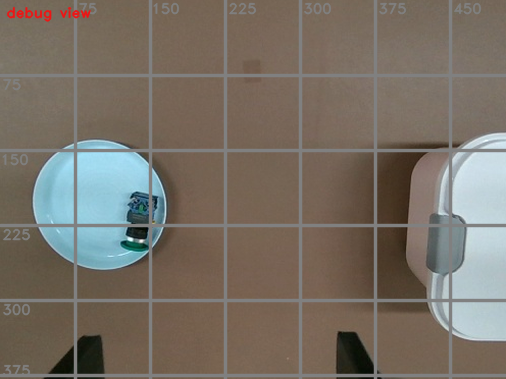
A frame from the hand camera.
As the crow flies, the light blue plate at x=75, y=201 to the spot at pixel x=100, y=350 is 45.4 cm.
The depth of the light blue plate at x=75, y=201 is 55.6 cm.
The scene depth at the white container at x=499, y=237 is 42.6 cm.
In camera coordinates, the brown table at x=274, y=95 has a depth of 54.4 cm.
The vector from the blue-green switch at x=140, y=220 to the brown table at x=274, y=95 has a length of 25.2 cm.
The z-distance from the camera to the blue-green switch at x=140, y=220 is 53.7 cm.
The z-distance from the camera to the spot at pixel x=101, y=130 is 54.3 cm.
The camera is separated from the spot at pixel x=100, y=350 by 14.8 cm.
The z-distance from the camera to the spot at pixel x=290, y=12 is 52.6 cm.
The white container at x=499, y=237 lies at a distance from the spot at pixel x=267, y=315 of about 32.9 cm.
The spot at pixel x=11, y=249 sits 56.6 cm from the camera.
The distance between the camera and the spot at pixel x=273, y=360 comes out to 60.9 cm.
